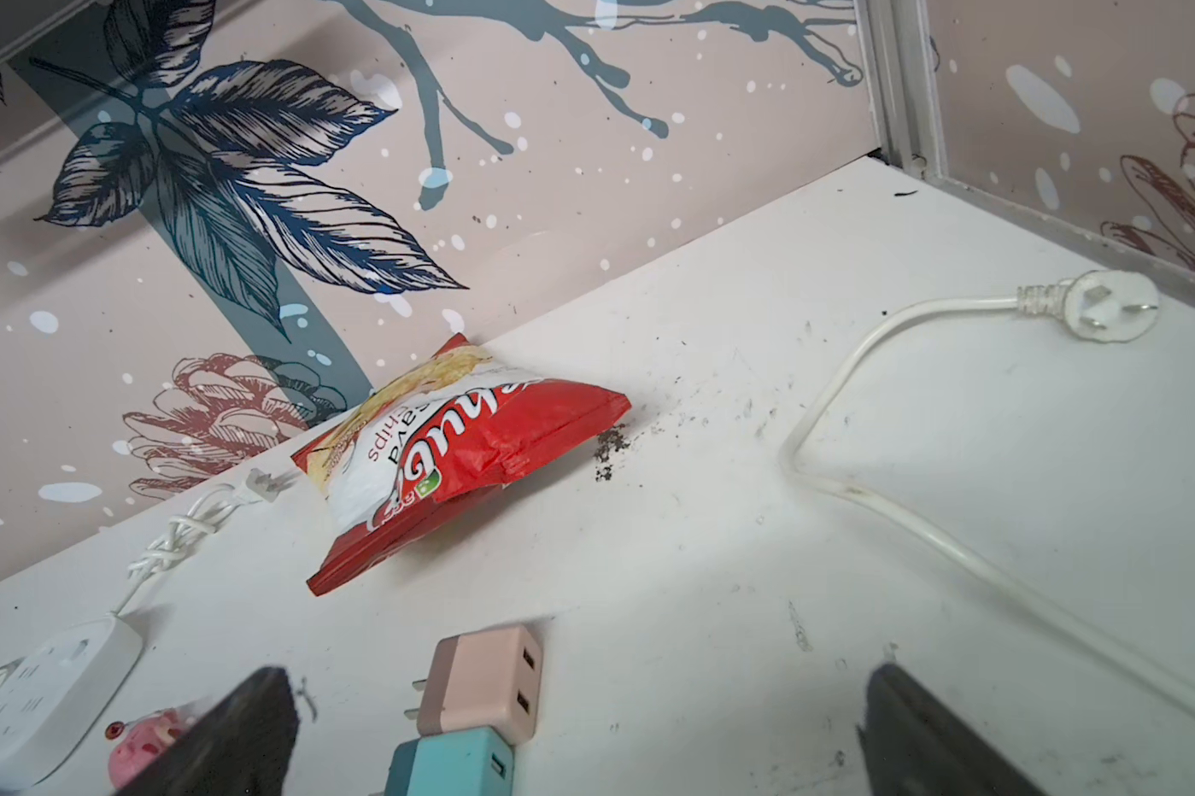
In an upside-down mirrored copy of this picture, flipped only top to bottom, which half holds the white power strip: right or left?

left

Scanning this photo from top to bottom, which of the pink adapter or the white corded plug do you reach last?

the pink adapter

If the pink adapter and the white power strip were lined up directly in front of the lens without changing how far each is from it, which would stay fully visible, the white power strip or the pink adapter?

the pink adapter

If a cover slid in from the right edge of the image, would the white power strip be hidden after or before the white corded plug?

after

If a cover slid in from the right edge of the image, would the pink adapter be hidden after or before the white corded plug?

after

